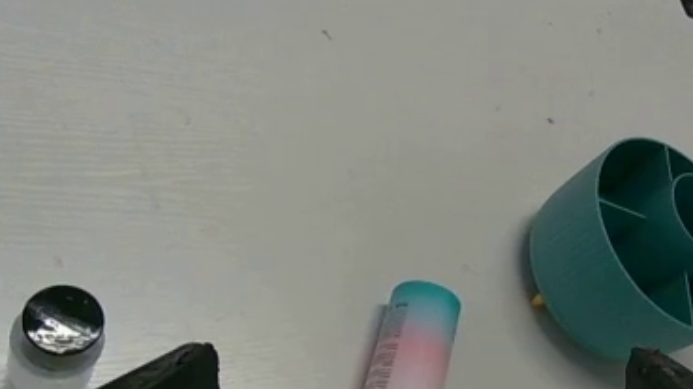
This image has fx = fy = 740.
### After turning this image 90 degrees to the left, is the dark lid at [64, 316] in the top or bottom half?
bottom

### Does the dark lid come before or after the image centre in a right-to-left scan?
after

